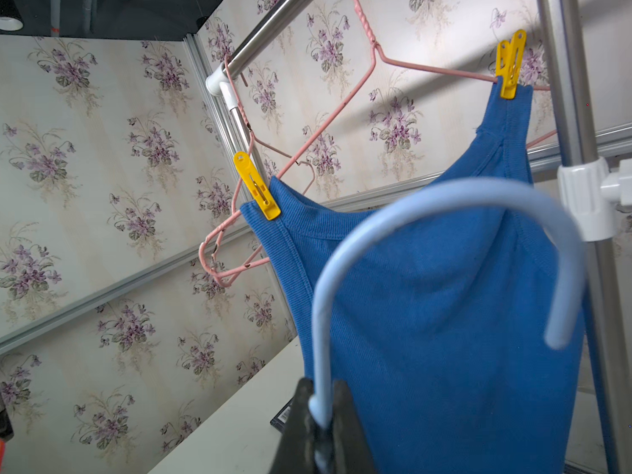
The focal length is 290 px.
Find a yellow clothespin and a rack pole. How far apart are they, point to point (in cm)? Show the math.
Yellow clothespin: pixel (250, 177), depth ≈ 23.1 cm
Rack pole: pixel (558, 2), depth ≈ 17.4 cm
Gap across the image ≈ 22.2 cm
Depth gap = 23.1 - 17.4 = 5.7 cm
Straight-line distance = √(gap across the image² + depth gap²) = √(22.2² + 5.7²) = 22.9 cm
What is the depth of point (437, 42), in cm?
50.3
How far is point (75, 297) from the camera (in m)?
0.65
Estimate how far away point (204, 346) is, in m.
0.83
